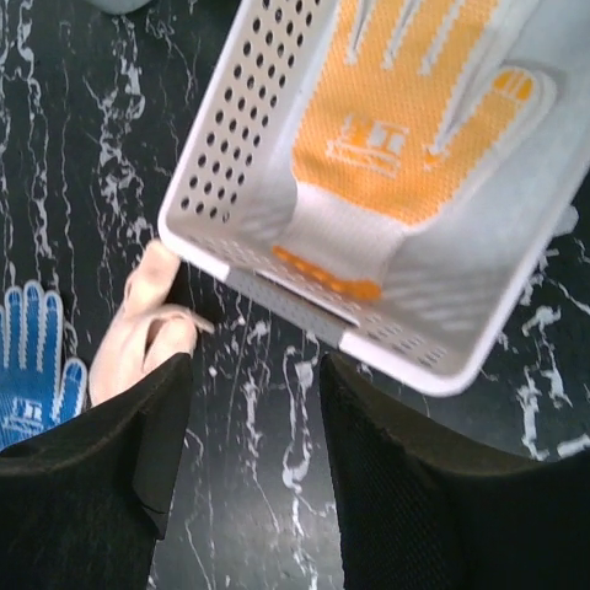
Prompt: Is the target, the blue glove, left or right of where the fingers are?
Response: left

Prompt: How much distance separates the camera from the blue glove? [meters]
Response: 0.484

